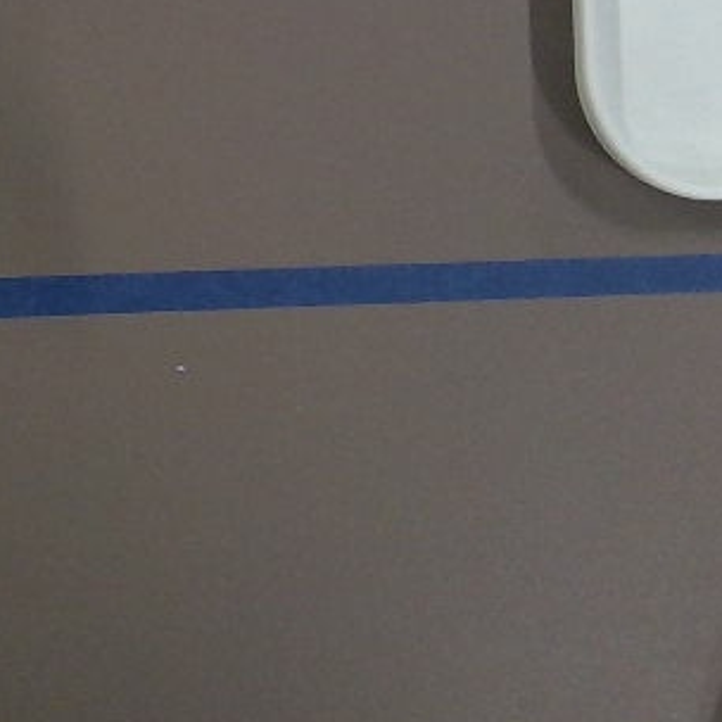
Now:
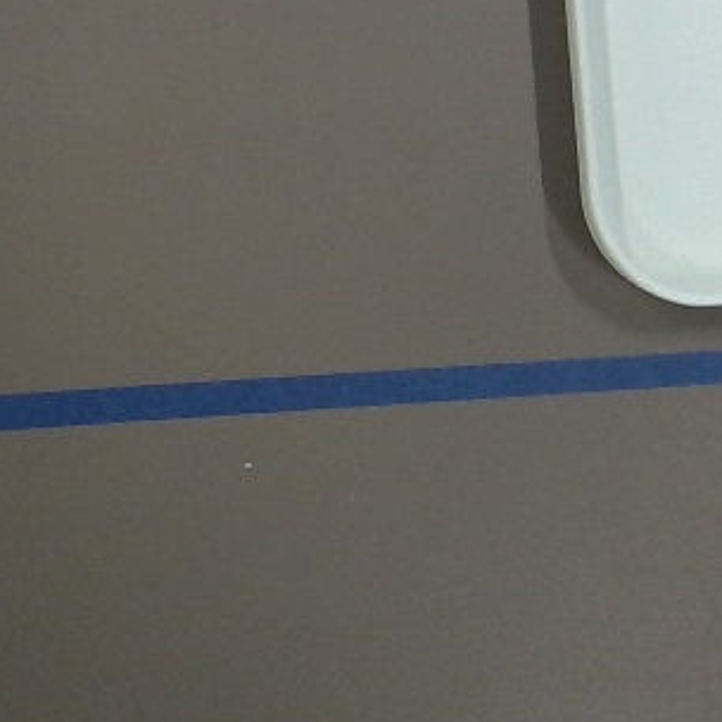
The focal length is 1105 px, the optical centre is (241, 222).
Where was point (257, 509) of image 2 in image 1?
[190, 418]
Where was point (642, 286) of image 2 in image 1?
[642, 176]
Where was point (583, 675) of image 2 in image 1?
[553, 613]
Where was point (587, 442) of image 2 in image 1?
[571, 354]
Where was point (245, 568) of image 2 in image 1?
[174, 484]
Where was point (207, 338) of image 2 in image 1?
[137, 223]
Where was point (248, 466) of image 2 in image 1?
[180, 369]
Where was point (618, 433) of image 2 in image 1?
[607, 344]
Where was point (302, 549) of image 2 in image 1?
[240, 464]
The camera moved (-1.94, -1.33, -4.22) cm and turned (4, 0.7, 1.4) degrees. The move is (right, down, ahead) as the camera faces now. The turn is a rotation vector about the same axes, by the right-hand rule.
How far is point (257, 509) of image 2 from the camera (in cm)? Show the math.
Same point in image 1: (190, 418)
Lens distortion: small
With the camera's turn undone = (190, 418) rotated by (-4, -0.7, -1.4) degrees = (181, 500)
Shift in x = 181 − 257 = -76 px
Pixels from centre = 181 − 241 = -60 px
Depth = (focal length × move right − pixels from centre × move ahead) / shift = (1105 × (-1.94) − (-60) × (-4.22)) / (-76) = (-2143.7 − 253.2) / (-76) = -2396.9 / (-76) = 31.5 cm
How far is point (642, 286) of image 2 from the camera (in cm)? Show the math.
Same point in image 1: (642, 176)
Lens distortion: small
With the camera's turn undone = (642, 176) rotated by (-4, -0.7, -1.4) degrees = (626, 244)
Shift in y = 244 − 286 = -42 px
Pixels from centre = 244 − 222 = 22 px
Depth = (focal length × move down − pixels from centre × move ahead) / shift = (1105 × (-1.33) − 22 × (-4.22)) / (-42) = (-1469.65 − (-92.84)) / (-42) = -1376.81 / (-42) = 32.8 cm
